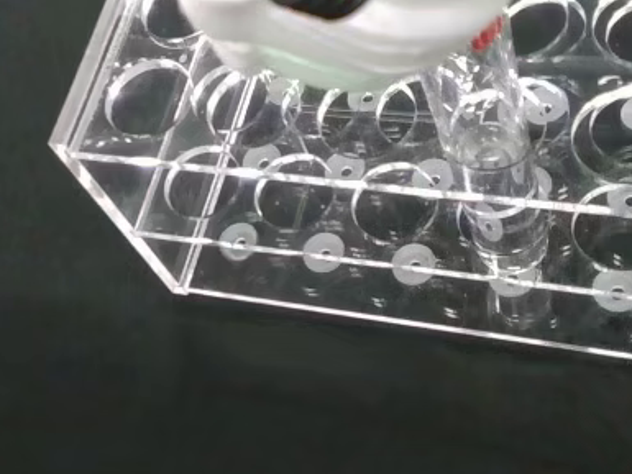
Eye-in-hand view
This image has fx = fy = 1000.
Q1. Find the distance between the surface at 210,91 and the camera. In meters, please.
A1. 0.260 metres

Q2. Please give distance of the surface at 516,364 from the surface at 156,182. In meters, please.
A2. 0.096 metres

Q3. How far is the surface at 311,332 located from the surface at 389,169 in meters?
A3. 0.047 metres

Q4. Give me the direct distance from the surface at 210,91 to the surface at 299,346. In meters, please.
A4. 0.070 metres

Q5. What's the z-distance of the surface at 151,202 from the camera in meters?
A5. 0.239 metres

Q6. the depth at the surface at 389,169 in meters?
A6. 0.262 metres

